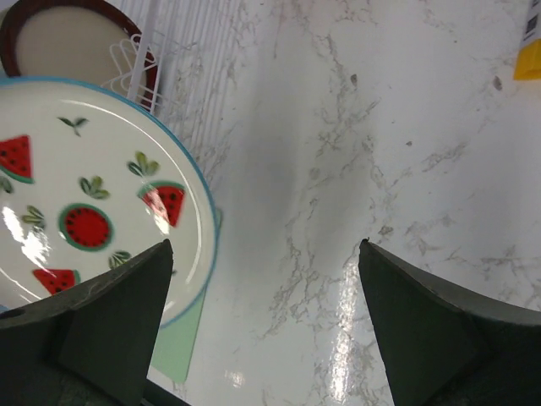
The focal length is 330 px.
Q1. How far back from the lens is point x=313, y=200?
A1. roughly 344 mm

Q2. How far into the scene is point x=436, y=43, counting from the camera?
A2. roughly 302 mm

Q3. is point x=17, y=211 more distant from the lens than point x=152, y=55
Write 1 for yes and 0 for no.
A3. 0

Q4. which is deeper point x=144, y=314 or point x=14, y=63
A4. point x=14, y=63

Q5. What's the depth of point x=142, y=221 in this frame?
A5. roughly 242 mm

